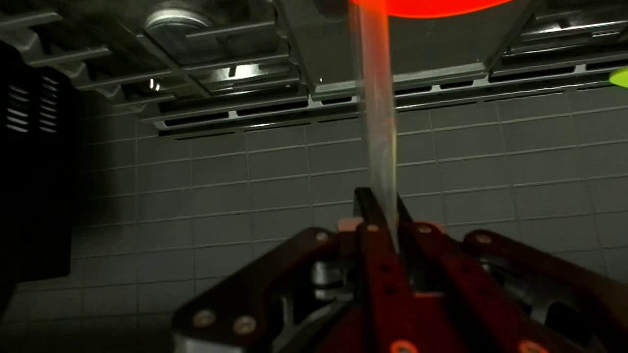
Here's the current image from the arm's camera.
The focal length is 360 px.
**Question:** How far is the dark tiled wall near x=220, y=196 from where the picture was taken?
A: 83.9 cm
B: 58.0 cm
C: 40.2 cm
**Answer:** B

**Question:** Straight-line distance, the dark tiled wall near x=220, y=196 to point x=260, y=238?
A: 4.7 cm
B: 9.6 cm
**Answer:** B

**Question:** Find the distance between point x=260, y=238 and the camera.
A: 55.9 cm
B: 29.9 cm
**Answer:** A

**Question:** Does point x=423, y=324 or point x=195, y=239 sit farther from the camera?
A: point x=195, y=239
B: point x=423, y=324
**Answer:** A

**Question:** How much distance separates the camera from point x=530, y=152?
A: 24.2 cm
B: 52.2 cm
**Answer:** B

